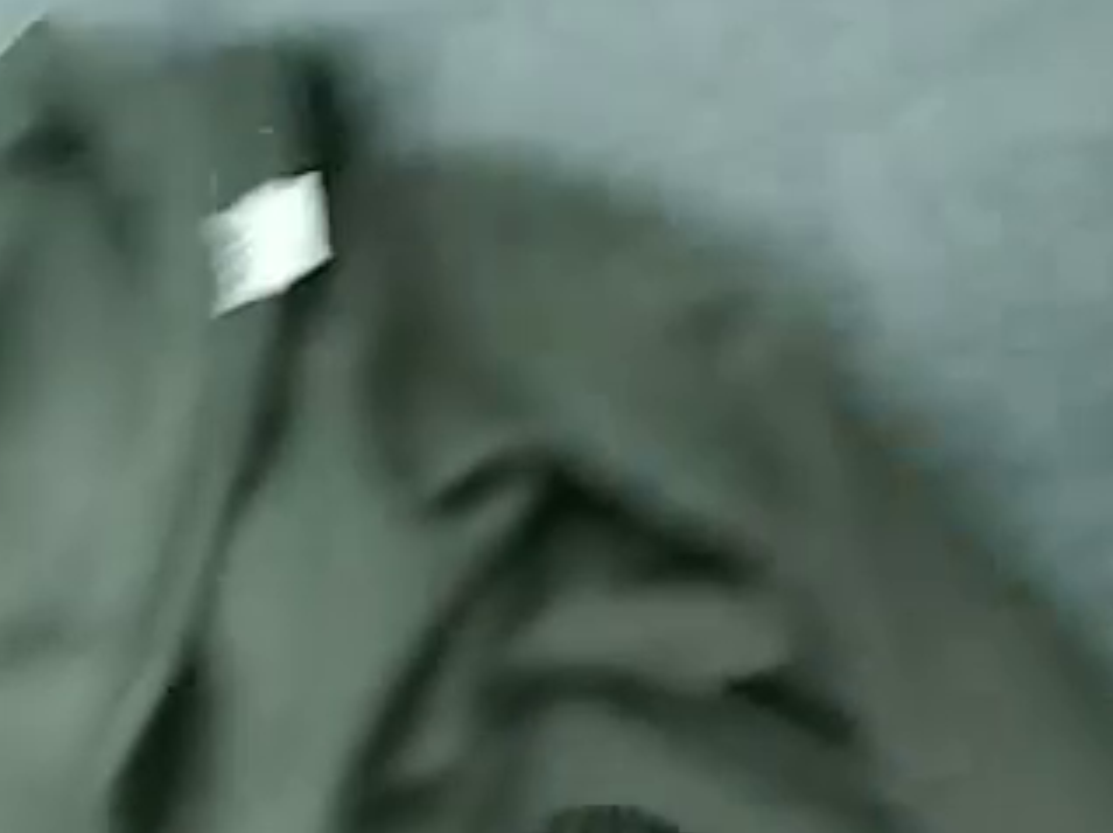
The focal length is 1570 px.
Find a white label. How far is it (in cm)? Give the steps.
Position in the image: (267, 239)
Edges: (212, 258), (322, 222)
Span in the image = √((322 − 212)² + (258 − 222)²) = 116 px
True span ≈ 1.7 cm
Depth = focal length × true span ÷ span in the image = 1570 × 1.7 ÷ 116 = 23.0 cm
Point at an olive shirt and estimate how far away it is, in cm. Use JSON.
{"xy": [498, 526], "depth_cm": 22.7}
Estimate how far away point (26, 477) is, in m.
0.234
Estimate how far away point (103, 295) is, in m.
0.238
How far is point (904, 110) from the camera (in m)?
0.265
